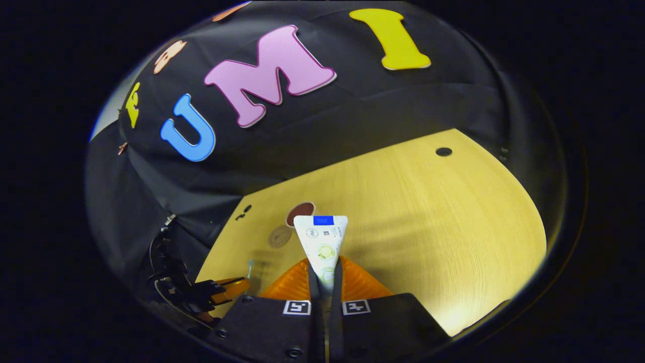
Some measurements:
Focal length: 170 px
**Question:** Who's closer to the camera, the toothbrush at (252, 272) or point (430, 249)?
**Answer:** point (430, 249)

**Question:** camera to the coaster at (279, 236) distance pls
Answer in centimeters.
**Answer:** roughly 47.0cm

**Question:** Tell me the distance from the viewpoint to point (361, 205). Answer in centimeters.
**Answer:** roughly 40.4cm

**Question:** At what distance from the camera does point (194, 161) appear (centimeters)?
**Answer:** roughly 58.8cm

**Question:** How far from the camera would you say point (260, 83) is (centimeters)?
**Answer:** roughly 36.7cm

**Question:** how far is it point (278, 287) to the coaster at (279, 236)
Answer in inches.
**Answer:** roughly 16.3in

